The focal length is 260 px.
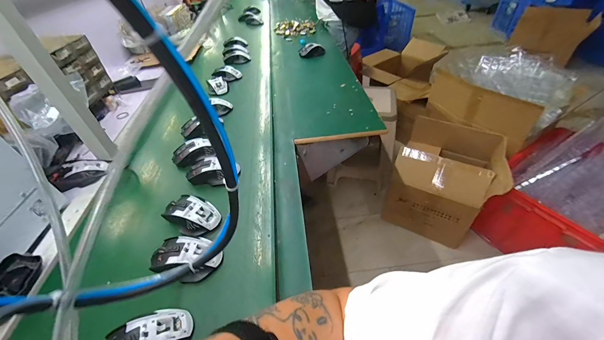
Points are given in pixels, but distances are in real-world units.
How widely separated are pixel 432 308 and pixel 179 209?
0.444 metres

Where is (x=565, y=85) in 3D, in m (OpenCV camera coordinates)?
(1.224, -0.392, 1.209)

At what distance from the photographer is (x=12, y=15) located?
0.463 m

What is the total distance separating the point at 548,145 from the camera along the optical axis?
3.862 feet

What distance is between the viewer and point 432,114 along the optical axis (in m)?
1.437

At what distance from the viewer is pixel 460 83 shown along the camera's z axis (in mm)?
1203

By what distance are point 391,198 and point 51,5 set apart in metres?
1.563

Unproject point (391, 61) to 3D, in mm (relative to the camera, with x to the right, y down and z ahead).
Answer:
(755, -912, 2198)

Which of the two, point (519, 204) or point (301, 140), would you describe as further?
point (519, 204)

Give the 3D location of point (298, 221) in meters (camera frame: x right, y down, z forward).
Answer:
(-0.007, 0.098, 0.495)

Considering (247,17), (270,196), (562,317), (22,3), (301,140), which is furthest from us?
(247,17)

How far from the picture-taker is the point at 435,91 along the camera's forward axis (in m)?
1.375

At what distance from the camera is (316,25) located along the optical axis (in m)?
1.336

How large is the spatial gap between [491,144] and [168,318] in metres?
1.324

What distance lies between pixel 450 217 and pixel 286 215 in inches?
35.92

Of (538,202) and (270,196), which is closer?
(270,196)

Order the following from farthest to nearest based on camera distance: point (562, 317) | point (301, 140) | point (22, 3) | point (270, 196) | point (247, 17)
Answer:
point (247, 17) > point (22, 3) > point (301, 140) > point (270, 196) > point (562, 317)

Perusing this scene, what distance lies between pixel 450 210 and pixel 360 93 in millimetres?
656

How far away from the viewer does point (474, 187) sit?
3.357 ft

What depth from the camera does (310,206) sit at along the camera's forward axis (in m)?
1.402

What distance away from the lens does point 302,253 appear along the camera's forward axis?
44.4cm

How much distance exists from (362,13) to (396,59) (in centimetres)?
62.8
